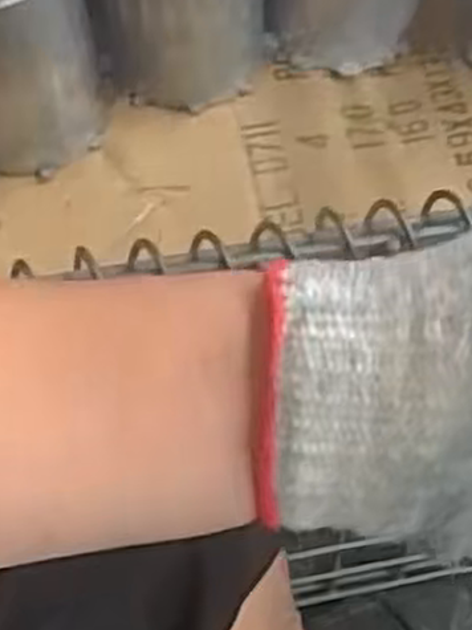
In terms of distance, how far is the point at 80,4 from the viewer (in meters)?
0.494

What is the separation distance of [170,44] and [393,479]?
0.351 metres

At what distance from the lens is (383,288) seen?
245mm

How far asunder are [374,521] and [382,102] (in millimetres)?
362

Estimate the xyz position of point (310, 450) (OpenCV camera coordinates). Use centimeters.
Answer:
(1.9, 3.4, 24.9)

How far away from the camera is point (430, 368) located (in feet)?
0.767

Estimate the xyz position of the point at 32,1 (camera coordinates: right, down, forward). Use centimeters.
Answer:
(-9.2, -14.0, 47.5)

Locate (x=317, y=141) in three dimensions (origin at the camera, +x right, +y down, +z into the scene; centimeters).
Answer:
(4.5, -9.3, 56.0)

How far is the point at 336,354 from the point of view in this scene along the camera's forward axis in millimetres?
240

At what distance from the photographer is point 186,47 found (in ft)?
1.773

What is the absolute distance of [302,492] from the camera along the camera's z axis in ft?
0.838

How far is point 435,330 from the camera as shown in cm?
23.3

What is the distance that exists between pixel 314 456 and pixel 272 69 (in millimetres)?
384

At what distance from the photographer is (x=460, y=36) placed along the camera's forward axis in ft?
2.019

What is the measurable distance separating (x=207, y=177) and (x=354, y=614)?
0.361 metres

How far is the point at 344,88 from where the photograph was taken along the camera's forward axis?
0.583 m

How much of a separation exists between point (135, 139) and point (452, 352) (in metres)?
0.370
